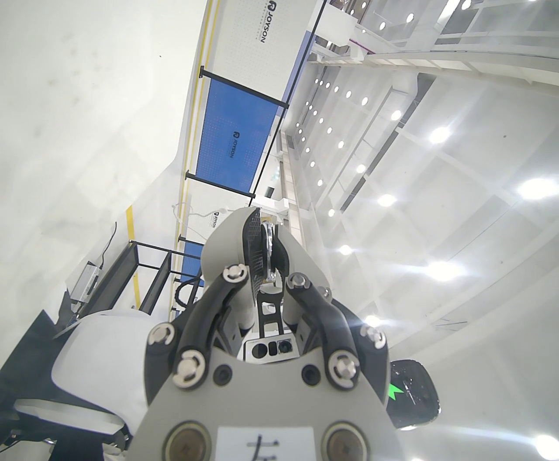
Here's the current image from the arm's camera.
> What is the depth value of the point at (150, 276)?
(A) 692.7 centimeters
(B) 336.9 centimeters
(B) 336.9 centimeters
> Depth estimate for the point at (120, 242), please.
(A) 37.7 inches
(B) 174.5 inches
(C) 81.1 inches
(C) 81.1 inches
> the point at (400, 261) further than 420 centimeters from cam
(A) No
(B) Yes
(B) Yes
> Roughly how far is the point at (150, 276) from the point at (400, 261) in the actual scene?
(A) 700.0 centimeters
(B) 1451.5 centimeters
(A) 700.0 centimeters
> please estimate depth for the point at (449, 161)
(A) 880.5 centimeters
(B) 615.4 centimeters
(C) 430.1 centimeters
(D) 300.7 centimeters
(B) 615.4 centimeters
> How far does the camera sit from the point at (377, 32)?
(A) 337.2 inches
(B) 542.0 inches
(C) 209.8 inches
(A) 337.2 inches
